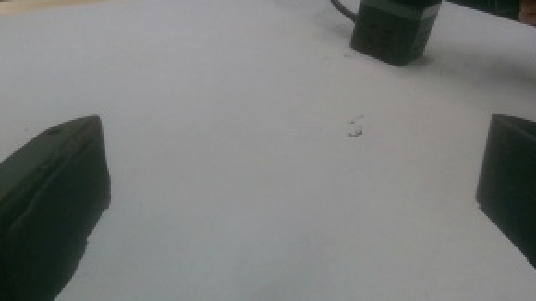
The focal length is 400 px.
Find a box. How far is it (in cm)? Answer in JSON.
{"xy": [396, 23], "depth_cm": 35.5}
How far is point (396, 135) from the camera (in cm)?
27.5
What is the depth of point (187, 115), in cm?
26.5
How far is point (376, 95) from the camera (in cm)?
32.1
